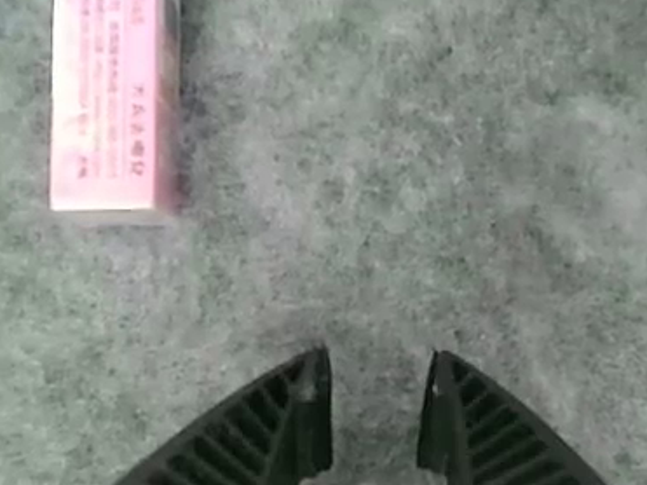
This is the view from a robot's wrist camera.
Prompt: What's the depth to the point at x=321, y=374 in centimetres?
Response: 12.1

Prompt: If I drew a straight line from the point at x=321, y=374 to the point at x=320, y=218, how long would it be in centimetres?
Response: 2.9

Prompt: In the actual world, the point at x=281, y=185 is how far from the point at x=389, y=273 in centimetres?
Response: 2.4

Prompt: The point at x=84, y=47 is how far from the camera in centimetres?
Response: 12.5

